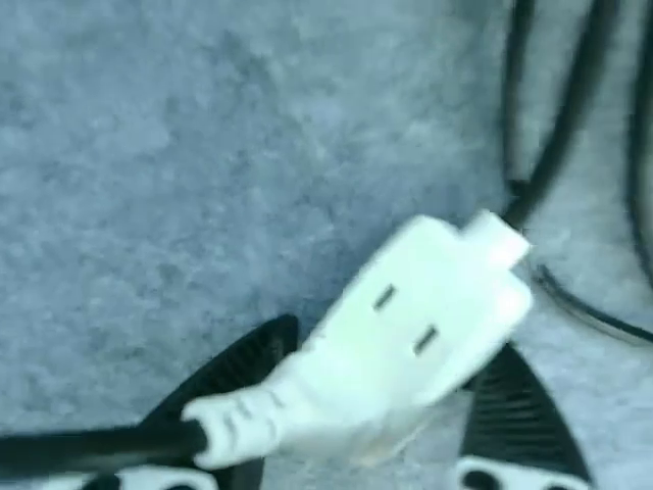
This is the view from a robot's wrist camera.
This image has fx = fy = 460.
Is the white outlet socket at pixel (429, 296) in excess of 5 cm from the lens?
yes
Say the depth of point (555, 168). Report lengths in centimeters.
Around 9.3 cm.
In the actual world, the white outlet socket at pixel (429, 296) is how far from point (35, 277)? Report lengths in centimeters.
I'd say 9.6 cm.
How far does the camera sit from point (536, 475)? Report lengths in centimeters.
It's 8.0 cm away.
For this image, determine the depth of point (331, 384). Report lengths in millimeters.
Approximately 104 mm.
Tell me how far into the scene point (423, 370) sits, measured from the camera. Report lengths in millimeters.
About 103 mm from the camera.
